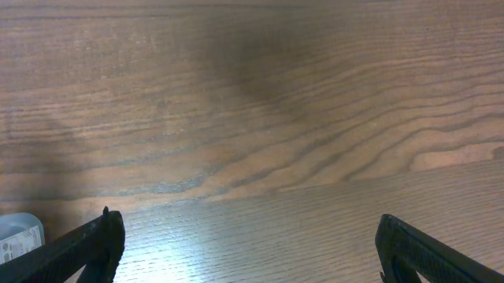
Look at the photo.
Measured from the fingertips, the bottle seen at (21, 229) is 247 millimetres away.
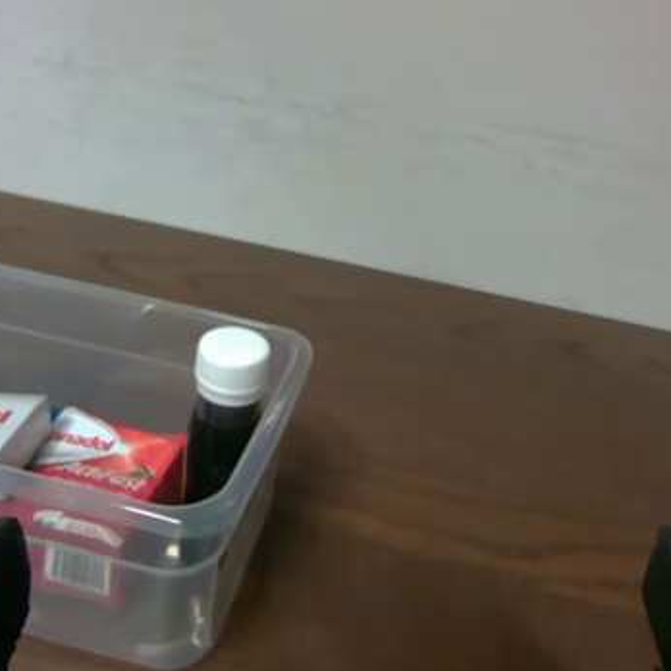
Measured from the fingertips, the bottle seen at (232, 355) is 164 millimetres away.
